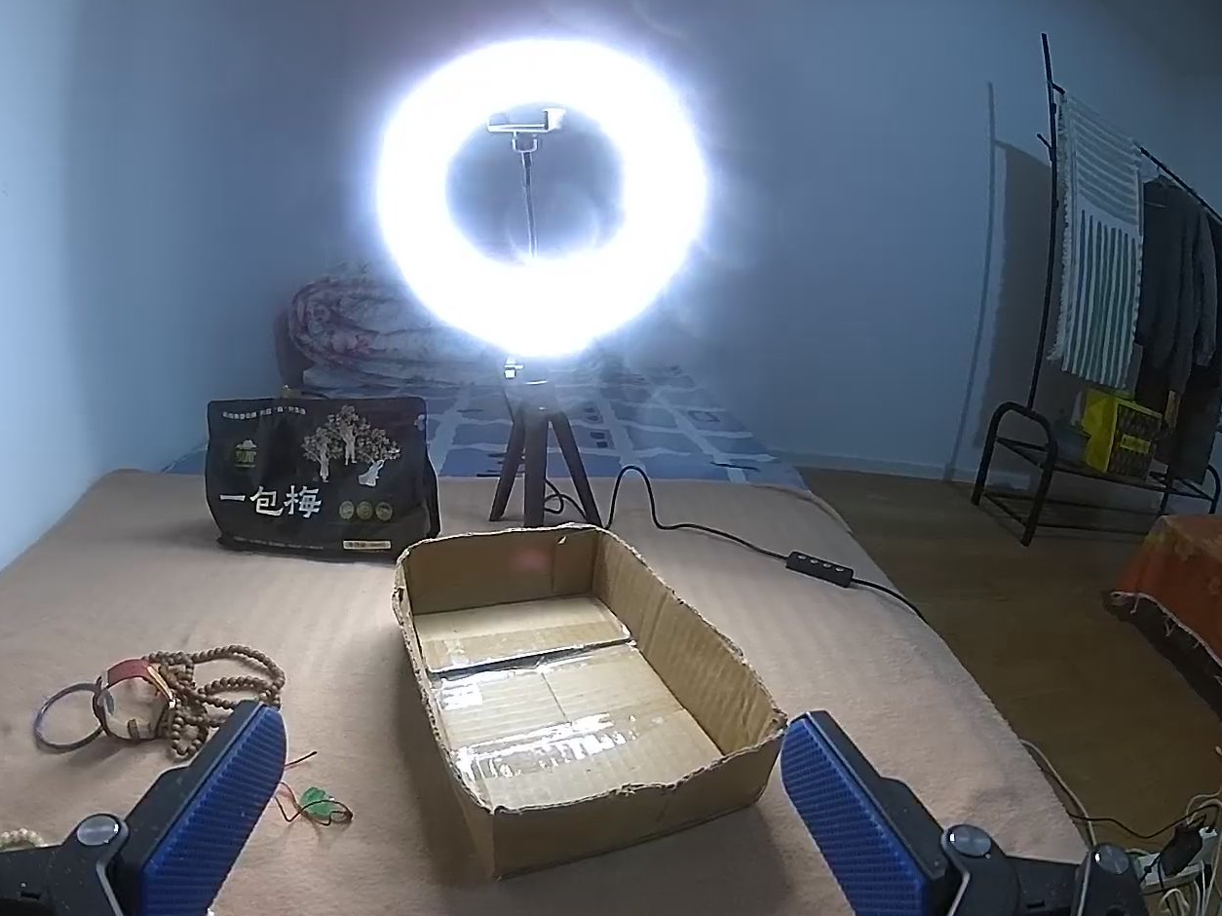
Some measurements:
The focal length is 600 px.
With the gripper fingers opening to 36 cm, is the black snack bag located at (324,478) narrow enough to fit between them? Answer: yes
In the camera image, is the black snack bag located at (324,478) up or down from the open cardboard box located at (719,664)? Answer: up
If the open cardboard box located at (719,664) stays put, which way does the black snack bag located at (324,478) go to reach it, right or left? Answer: right
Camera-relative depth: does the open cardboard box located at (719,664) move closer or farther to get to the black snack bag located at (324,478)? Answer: farther
